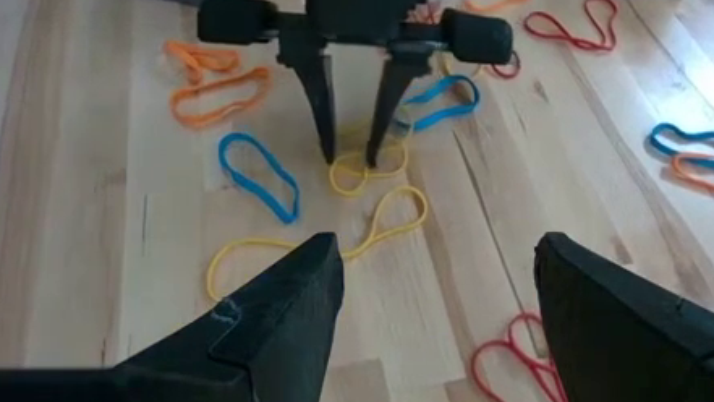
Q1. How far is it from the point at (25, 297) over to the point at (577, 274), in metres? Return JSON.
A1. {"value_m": 0.305}

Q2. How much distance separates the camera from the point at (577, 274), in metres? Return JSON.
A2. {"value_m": 0.085}

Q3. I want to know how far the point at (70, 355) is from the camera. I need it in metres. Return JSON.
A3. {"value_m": 0.284}

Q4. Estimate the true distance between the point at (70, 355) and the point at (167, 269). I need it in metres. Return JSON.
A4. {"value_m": 0.062}

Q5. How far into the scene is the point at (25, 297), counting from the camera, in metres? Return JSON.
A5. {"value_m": 0.299}

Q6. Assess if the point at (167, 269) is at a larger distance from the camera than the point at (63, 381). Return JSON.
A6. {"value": true}

